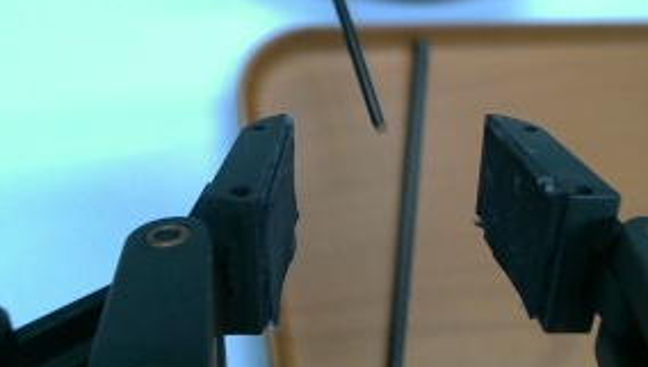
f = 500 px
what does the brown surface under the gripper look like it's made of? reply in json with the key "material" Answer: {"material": "wood or wood-look material"}
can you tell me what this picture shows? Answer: a black two-fingered gripper is open over a brown tray on a pale surface, with two thin dark sticks in view.
I need the actual distance from the chopstick at pixel (405, 258) to the surface at (231, 286), not the on-screen one. Answer in m. Answer: 0.115 meters
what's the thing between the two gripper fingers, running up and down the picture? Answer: a long, thin dark rod
What's the camera's distance to the chopstick at pixel (405, 258)? Answer in m. Answer: 0.189 meters
